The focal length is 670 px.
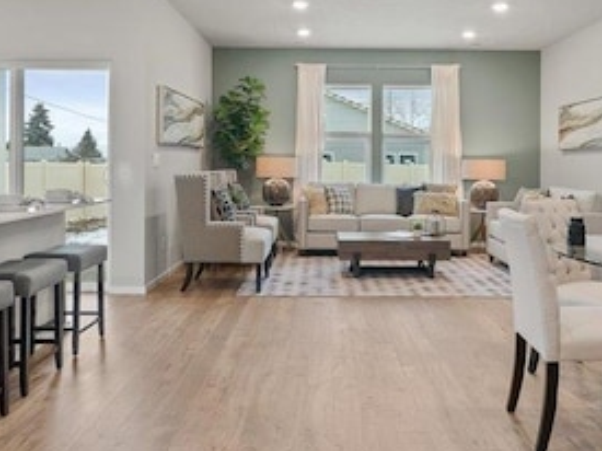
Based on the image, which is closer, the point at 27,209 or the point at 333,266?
the point at 27,209

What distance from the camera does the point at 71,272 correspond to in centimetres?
404

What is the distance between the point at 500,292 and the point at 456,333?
1.53 m

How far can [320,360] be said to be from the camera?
397 centimetres

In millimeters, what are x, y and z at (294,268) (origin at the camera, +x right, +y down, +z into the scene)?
(-61, 441, 7264)

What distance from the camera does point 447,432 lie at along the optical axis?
9.61 feet

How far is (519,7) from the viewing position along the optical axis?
21.3 feet

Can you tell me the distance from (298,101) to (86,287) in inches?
167

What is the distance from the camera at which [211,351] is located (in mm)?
4158

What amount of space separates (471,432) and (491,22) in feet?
18.1

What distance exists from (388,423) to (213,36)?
20.8 feet

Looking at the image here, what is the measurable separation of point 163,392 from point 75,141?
320cm

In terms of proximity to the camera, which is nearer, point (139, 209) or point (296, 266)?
point (139, 209)

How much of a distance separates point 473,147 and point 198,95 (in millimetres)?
3876

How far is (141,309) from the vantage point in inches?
209

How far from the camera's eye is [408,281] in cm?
651

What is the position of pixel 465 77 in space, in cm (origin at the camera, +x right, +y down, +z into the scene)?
(231, -207, 912)

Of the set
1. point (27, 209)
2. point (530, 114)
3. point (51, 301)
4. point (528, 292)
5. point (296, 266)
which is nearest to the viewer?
point (528, 292)

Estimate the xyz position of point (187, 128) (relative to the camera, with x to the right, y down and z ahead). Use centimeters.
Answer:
(-124, -108, 732)

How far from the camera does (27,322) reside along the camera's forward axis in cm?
341

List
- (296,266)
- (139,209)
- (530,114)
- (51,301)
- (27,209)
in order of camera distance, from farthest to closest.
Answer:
(530,114) > (296,266) > (139,209) > (51,301) > (27,209)

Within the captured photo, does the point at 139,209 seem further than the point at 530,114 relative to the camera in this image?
No

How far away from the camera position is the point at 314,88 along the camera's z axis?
9.12 metres
